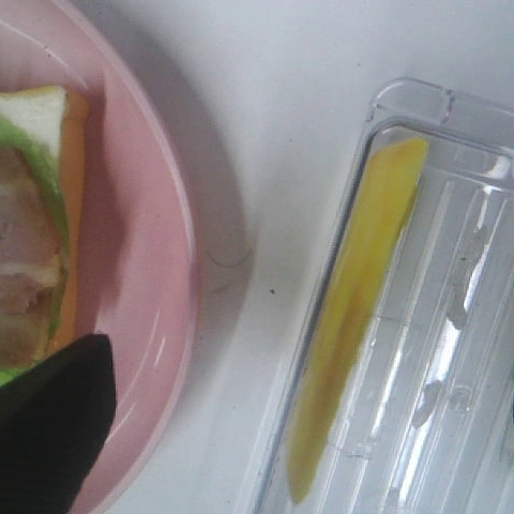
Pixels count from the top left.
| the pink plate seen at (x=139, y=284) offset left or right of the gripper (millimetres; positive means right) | -62 |
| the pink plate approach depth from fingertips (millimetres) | 71 |
